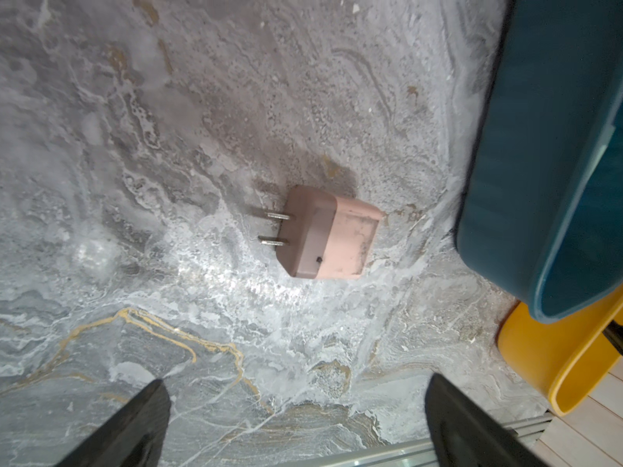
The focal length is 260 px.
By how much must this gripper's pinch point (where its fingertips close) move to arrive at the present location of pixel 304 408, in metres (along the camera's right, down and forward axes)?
(-0.001, 0.080, 0.114)

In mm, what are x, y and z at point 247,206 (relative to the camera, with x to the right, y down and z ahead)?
(-33, -12, 131)

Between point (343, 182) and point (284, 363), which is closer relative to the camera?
point (343, 182)

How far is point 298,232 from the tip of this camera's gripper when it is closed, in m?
0.060

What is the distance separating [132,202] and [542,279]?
213mm

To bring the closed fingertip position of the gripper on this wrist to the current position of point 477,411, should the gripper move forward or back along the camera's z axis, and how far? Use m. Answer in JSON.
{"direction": "back", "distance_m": 0.019}

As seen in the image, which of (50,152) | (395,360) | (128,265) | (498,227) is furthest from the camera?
(395,360)

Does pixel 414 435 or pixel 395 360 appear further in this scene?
pixel 414 435

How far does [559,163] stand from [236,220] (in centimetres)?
16.5

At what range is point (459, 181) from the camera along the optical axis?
0.195 m

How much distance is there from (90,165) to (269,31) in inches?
3.47

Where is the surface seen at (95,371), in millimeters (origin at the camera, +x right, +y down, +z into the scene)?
(-109, 65, 124)

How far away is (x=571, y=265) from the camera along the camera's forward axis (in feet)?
0.758

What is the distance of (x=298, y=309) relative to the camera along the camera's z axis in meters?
0.169

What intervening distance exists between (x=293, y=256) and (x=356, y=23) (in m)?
0.106

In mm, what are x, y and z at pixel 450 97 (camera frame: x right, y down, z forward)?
(83, -77, 164)

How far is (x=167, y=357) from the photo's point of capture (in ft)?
0.458

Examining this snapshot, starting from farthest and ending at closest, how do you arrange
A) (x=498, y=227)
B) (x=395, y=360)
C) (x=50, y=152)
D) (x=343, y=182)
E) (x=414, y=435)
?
(x=414, y=435) → (x=395, y=360) → (x=498, y=227) → (x=343, y=182) → (x=50, y=152)

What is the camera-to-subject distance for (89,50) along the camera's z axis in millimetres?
87

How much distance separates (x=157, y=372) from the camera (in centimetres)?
14.0

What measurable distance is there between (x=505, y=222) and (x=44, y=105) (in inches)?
9.05

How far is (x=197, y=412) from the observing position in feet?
0.530

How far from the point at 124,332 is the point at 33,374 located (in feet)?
0.130

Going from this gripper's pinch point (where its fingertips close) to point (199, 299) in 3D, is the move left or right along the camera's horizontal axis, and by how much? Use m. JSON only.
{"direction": "left", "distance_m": 0.055}

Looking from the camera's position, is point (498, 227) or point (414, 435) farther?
point (414, 435)

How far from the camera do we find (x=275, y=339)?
0.556ft

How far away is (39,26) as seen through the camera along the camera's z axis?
8.0 cm
